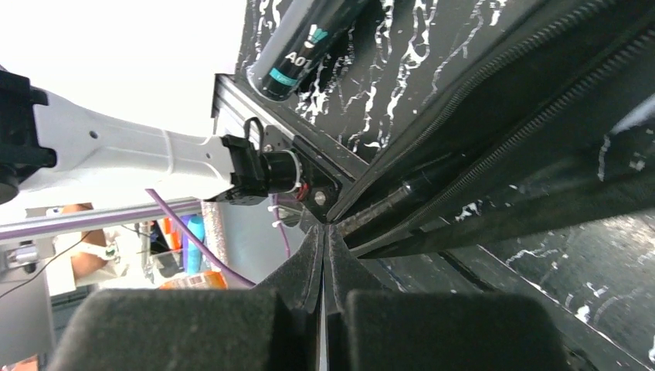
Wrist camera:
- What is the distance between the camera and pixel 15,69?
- Approximately 502 millimeters.
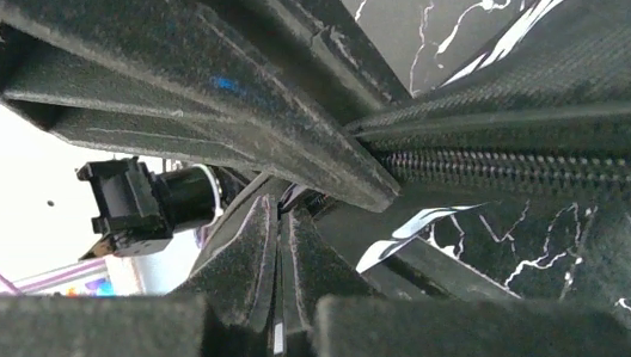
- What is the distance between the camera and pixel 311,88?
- Approximately 95 millimeters.
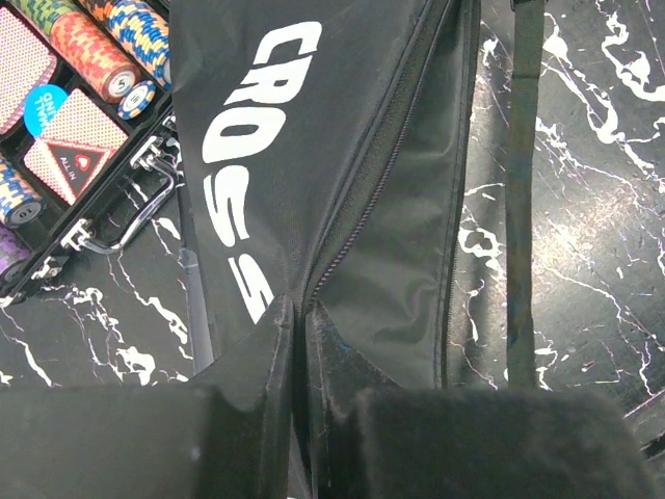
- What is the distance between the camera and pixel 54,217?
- Approximately 395 millimeters.
